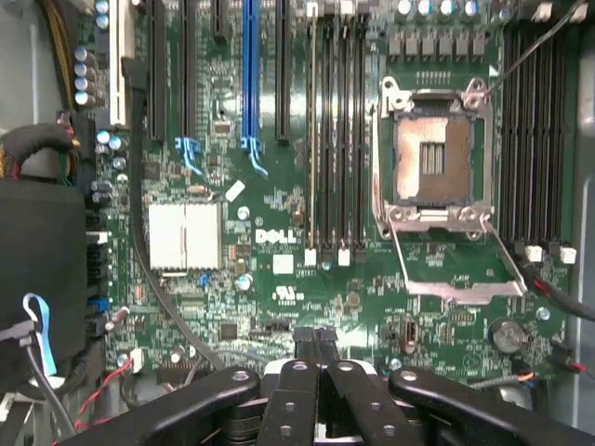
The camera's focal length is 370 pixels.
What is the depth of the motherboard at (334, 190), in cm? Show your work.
Real size ≈ 30.5 cm
Endpoints: (94, 190), (569, 190)
Size in the image = 569 − 94 = 475 px
Depth = focal length × real size ÷ size in the image = 370 × 30.5 ÷ 475 = 23.8 cm
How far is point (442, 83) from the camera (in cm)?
23.2
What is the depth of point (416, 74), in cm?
23.2
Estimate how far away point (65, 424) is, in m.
0.140
